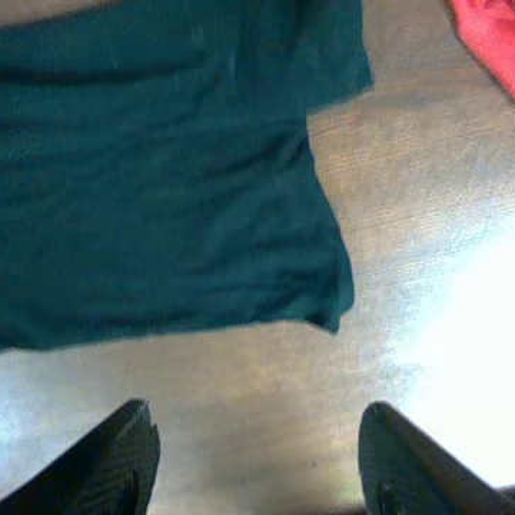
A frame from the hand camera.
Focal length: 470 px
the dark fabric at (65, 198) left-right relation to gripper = left
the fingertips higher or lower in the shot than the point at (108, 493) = higher
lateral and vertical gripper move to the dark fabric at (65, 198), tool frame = left 5.8 inches, down 1.4 inches
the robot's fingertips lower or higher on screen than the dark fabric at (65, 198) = lower
